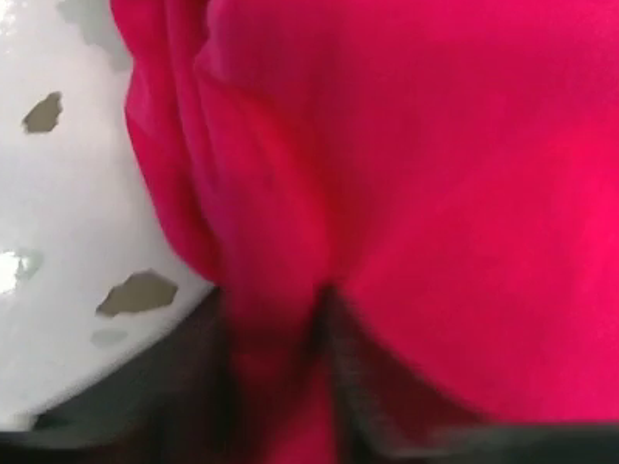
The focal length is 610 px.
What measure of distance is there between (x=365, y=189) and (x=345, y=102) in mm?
22

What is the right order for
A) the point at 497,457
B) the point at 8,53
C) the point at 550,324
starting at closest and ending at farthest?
the point at 497,457
the point at 8,53
the point at 550,324

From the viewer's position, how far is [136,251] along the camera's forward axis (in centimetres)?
14.4

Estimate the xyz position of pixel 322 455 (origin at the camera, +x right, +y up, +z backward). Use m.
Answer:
(0.003, -0.055, -0.150)

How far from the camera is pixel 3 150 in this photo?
0.422 feet

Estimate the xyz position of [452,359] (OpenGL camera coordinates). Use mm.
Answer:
(40, -35, -170)

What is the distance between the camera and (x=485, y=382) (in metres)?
0.17

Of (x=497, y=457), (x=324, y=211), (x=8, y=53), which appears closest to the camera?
(x=497, y=457)

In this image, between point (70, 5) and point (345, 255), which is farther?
point (345, 255)

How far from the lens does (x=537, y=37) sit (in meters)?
0.14

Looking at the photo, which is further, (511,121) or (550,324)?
(550,324)

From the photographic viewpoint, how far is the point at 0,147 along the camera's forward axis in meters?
0.13

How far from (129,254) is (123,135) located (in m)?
0.03

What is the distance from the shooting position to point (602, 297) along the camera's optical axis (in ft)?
0.58

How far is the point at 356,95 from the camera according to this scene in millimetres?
136

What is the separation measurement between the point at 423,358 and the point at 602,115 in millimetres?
81

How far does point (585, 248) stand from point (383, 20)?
9.1 centimetres

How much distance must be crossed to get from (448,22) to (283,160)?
4.9 centimetres

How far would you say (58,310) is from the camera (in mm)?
143

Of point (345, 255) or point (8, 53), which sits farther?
point (345, 255)

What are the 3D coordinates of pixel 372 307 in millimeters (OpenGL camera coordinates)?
(16, -19, -157)

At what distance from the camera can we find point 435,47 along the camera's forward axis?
0.14m

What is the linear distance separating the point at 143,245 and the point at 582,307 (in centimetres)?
12.5
